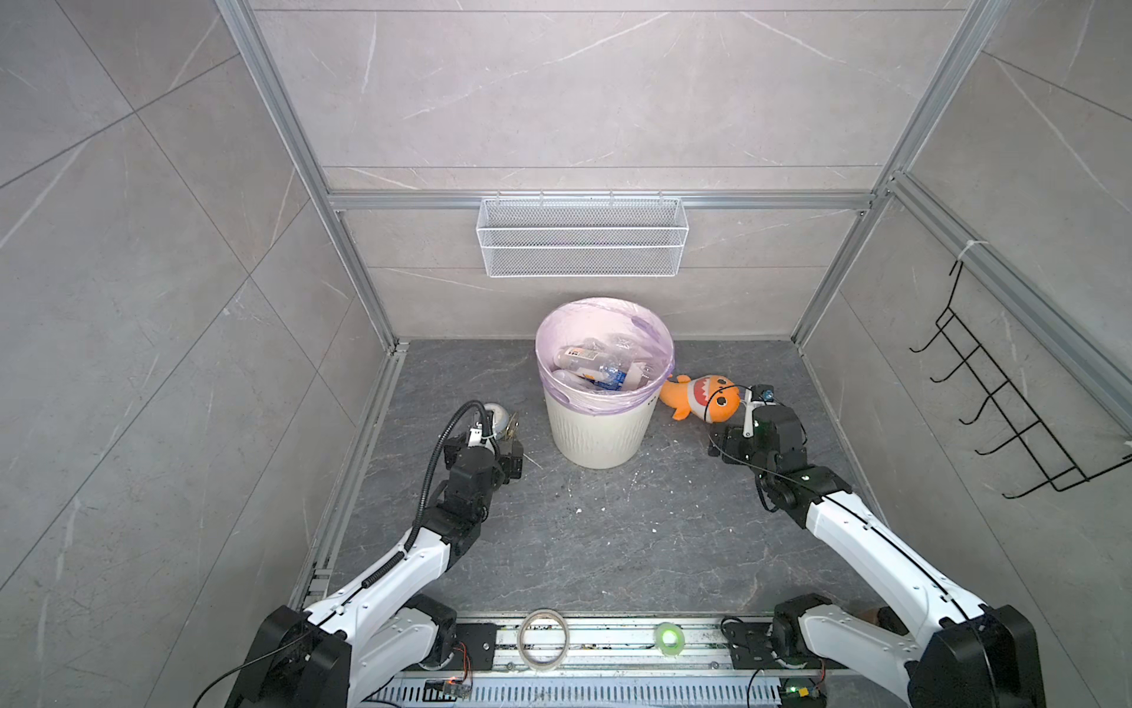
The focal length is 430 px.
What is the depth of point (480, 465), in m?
0.63
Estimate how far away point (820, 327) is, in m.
1.20
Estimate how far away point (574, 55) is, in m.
0.73
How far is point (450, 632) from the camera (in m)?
0.67
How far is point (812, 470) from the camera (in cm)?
60.6
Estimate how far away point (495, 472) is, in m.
0.67
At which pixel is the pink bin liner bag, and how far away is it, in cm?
(596, 356), 84.9 cm
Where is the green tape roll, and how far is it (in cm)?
(670, 639), 76.7 cm
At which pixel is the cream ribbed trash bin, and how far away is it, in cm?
(586, 439), 86.4 cm
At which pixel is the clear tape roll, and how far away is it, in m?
(543, 641), 0.770 m
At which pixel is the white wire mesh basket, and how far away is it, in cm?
(537, 242), 95.2 cm
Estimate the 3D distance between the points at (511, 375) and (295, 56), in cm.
75.5
